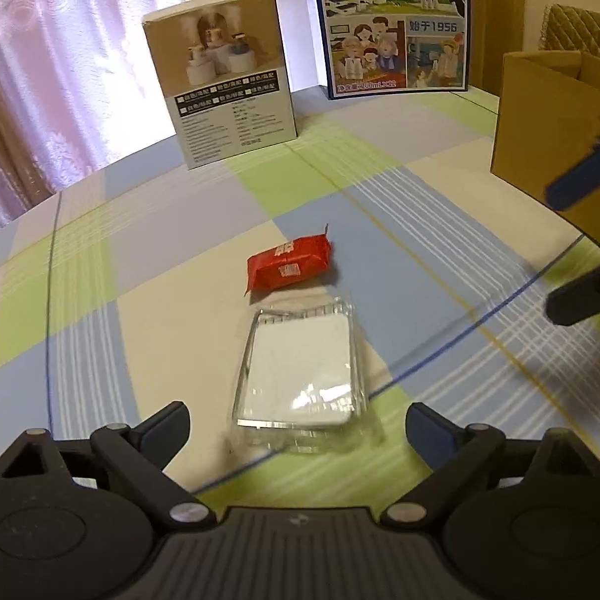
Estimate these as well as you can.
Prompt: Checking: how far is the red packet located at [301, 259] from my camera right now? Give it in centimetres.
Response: I'd say 23.4 cm.

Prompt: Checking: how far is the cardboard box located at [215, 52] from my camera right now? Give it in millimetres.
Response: It's about 290 mm away.

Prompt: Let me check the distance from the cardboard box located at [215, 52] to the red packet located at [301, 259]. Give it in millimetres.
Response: Looks like 243 mm.

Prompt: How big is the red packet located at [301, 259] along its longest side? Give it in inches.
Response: 2.3 in, roughly.

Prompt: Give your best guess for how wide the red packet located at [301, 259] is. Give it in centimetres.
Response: It measures about 2.6 cm.

